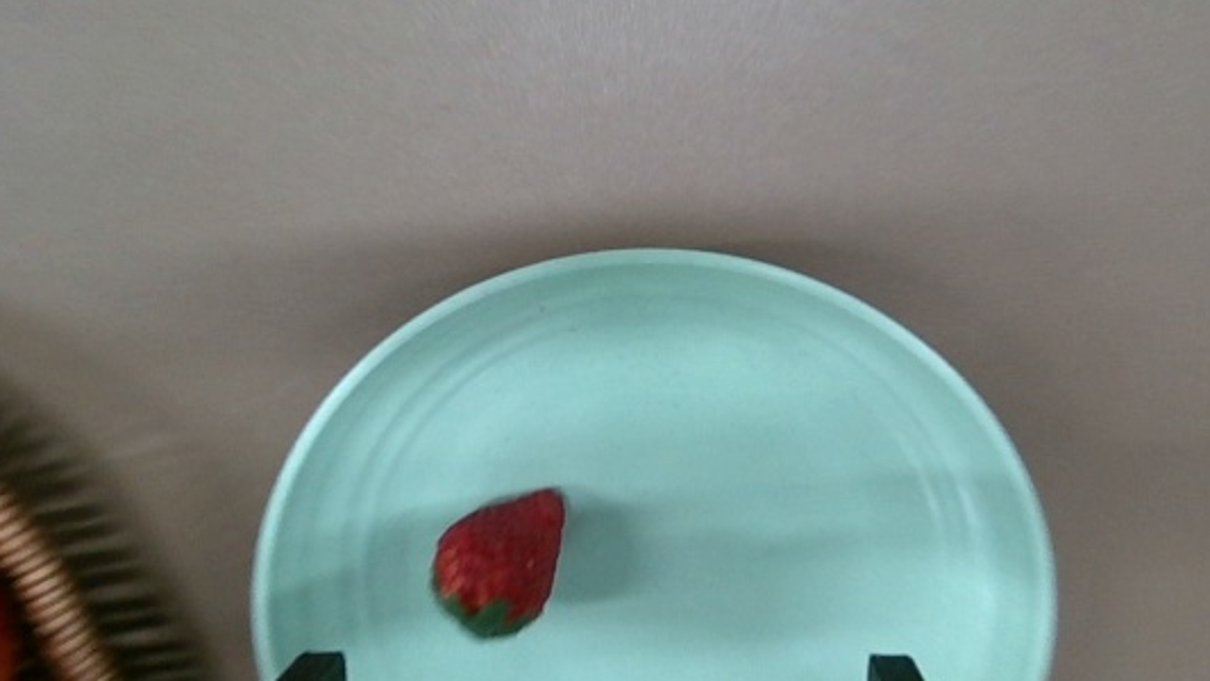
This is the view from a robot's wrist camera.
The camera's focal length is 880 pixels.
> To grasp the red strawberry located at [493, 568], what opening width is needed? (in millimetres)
~30 millimetres
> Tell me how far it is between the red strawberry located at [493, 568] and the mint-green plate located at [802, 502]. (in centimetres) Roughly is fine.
~8 centimetres
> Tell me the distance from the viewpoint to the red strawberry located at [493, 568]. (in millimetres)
~205 millimetres
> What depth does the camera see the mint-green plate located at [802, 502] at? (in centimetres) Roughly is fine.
~23 centimetres
